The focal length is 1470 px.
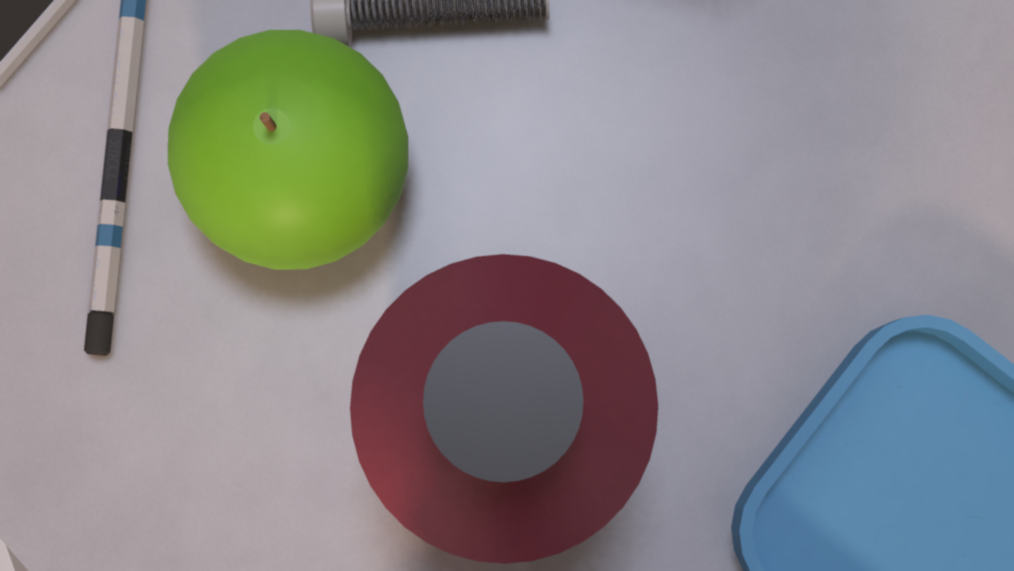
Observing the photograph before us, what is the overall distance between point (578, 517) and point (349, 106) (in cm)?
12.3

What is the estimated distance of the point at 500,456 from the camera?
27.3 cm

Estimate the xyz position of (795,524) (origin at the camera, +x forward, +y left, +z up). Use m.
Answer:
(0.405, -0.080, -0.066)

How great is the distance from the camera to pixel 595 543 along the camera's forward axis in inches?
16.05

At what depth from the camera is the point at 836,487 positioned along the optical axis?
0.406 meters

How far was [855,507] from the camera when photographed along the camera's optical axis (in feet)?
1.331

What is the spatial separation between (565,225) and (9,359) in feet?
0.529

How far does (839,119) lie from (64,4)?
0.734ft

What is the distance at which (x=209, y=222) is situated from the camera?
37.4 cm

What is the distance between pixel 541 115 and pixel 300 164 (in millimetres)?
87

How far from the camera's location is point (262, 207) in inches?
14.33

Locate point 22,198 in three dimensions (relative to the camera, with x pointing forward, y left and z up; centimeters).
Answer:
(41.8, 13.8, 2.5)

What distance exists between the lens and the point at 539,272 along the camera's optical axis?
1.033 ft

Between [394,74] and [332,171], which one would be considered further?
[394,74]

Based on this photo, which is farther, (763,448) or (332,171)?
(763,448)

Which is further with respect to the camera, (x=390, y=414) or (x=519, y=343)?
(x=390, y=414)

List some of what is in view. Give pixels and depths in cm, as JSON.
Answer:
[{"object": "bottle", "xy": [504, 409], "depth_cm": 27.4}]

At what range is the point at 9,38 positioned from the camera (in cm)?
41.5
